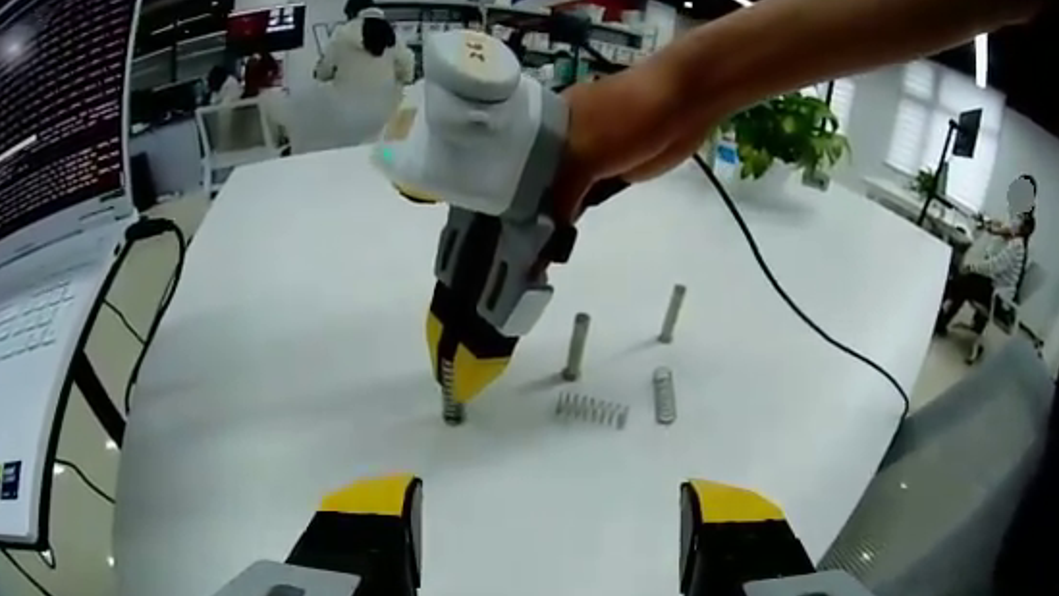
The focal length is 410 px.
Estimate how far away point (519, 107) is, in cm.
15.0
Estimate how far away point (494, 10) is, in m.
4.668
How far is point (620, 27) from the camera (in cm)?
537.6
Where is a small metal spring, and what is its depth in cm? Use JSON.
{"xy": [575, 406], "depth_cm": 29.7}
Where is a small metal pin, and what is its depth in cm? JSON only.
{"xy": [678, 290], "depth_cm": 35.3}
